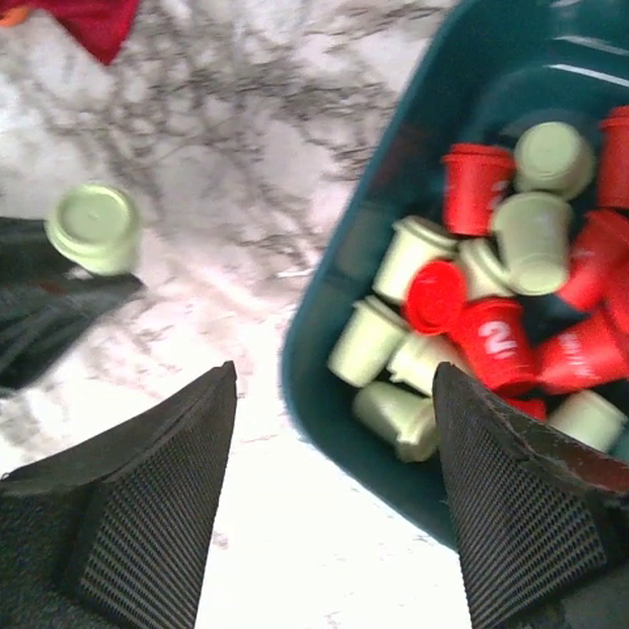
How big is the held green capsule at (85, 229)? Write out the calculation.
Physical size ≈ 3.6 cm
Edges: (45, 229), (139, 229)
Apparent size = 139 - 45 = 94 px
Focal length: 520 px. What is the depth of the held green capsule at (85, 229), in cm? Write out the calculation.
Distance from the camera = focal length * physical size / apparent size = 520 * 3.6 / 94 = 19.9 cm
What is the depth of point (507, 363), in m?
0.235
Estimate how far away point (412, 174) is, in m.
0.265
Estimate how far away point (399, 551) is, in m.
0.295
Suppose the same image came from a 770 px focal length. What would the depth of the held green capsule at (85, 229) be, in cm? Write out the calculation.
Distance from the camera = focal length * physical size / apparent size = 770 * 3.6 / 94 = 29.5 cm
